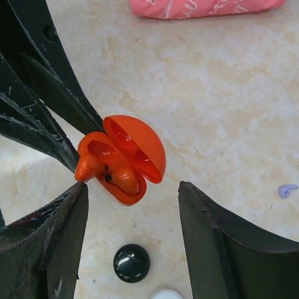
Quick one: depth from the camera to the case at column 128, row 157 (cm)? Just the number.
16.1
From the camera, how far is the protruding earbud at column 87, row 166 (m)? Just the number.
0.146
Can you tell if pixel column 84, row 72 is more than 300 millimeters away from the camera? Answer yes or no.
Yes
